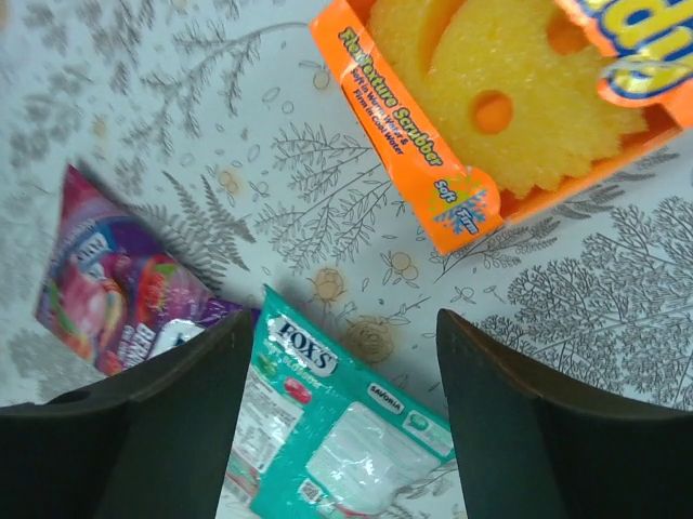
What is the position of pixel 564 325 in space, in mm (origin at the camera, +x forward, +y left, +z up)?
(202, -104, -29)

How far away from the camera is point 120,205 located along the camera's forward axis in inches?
10.81

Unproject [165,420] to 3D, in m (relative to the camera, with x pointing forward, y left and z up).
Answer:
(0.078, 0.034, -0.029)

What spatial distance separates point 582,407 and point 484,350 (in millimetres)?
36

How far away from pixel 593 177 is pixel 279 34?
0.155 meters

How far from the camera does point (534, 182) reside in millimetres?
151

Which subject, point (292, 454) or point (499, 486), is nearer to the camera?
point (499, 486)

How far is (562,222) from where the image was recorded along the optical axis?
18.8cm

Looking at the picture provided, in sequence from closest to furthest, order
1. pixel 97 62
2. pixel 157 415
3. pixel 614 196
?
1. pixel 157 415
2. pixel 614 196
3. pixel 97 62

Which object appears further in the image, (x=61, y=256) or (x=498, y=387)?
(x=61, y=256)

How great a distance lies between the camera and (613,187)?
0.177 meters

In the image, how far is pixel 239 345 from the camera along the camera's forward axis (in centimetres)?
13.0

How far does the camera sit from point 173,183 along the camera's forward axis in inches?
10.00

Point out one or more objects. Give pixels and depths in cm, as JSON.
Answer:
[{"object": "purple bag", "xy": [114, 281], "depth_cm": 25.4}, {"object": "teal bag", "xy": [347, 431], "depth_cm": 23.4}, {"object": "yellow sponge", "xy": [487, 75], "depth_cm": 14.6}]

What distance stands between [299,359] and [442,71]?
15.9 centimetres

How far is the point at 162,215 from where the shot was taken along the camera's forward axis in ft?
0.868

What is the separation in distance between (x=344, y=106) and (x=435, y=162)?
0.070 metres

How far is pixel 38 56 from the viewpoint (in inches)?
10.25
